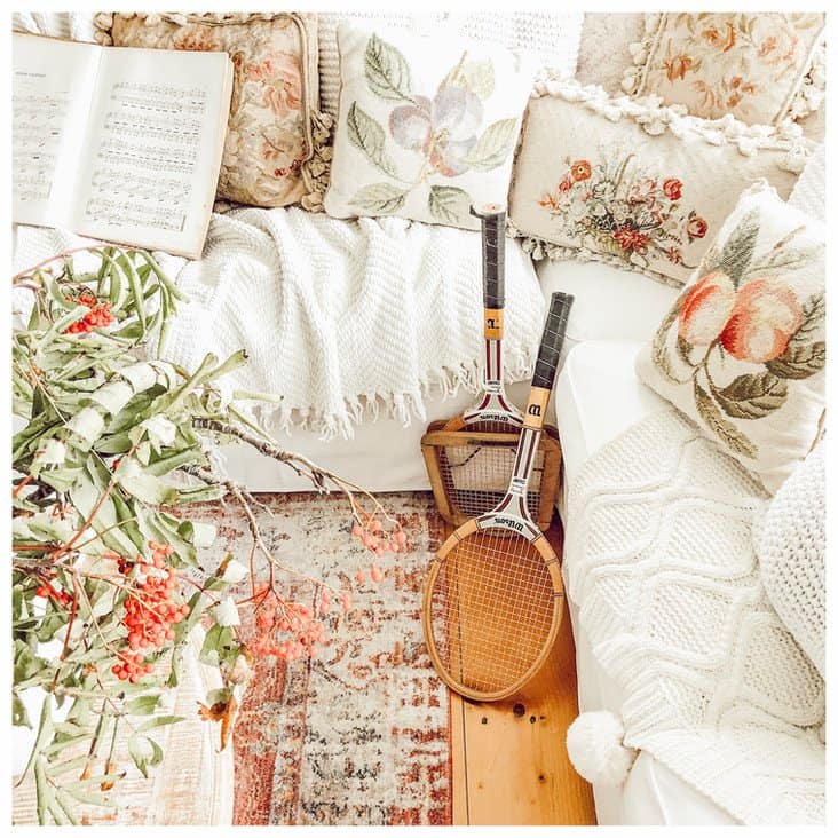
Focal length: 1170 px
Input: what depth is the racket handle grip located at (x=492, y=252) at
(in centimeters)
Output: 182.5 centimeters
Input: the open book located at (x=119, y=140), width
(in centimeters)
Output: 39.5 centimeters
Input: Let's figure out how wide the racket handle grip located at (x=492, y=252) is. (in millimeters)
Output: 34 millimeters
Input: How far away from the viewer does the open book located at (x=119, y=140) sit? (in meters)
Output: 2.118 meters
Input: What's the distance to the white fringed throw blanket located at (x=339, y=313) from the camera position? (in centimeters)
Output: 201.0 centimeters
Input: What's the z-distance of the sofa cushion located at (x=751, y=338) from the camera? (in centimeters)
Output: 164.4 centimeters
